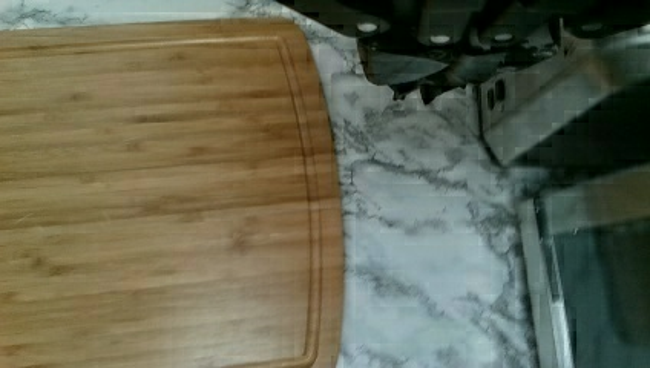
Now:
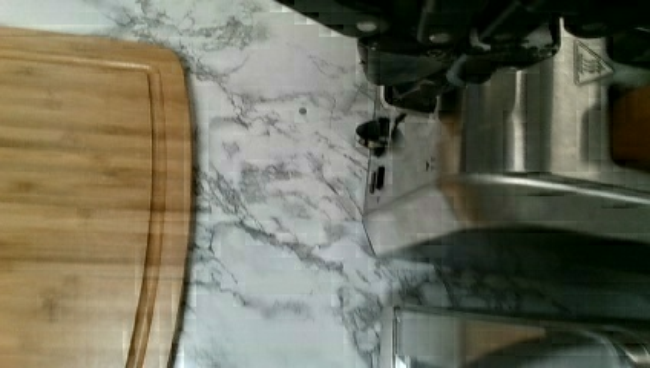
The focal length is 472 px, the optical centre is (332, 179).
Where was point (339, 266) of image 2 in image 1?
[464, 183]
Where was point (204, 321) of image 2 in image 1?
[359, 244]
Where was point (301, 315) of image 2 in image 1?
[439, 229]
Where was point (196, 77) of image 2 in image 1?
[311, 42]
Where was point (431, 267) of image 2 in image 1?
[547, 171]
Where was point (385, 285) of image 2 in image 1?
[508, 195]
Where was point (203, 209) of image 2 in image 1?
[339, 152]
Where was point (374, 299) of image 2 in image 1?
[501, 207]
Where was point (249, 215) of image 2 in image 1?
[378, 151]
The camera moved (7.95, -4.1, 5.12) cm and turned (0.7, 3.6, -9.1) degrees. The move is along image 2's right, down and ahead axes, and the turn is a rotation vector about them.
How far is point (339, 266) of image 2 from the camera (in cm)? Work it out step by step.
Same point in image 1: (464, 183)
Lens distortion: small
Without the rotation = (464, 183) rotated by (-0.7, -3.6, 9.1) degrees = (430, 207)
Disparity in x = 430 - 339 = 91 px
Pixels from centre = 430 - 332 = 98 px
Depth = (focal length * move right - pixels from centre * move ahead) / disparity = (472 * 7.95 - 98 * 5.12) / 91 = (3752.4 - 501.76) / 91 = 3250.64 / 91 = 35.7 cm
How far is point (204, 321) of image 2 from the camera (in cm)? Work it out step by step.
Same point in image 1: (359, 244)
Lens distortion: small
Without the rotation = (359, 244) rotated by (-0.7, -3.6, 9.1) degrees = (318, 251)
Disparity in x = 318 - 204 = 114 px
Pixels from centre = 318 - 332 = -14 px
Depth = (focal length * move right - pixels from centre * move ahead) / disparity = (472 * 7.95 - (-14) * 5.12) / 114 = (3752.4 - (-71.68)) / 114 = 3824.08 / 114 = 33.5 cm
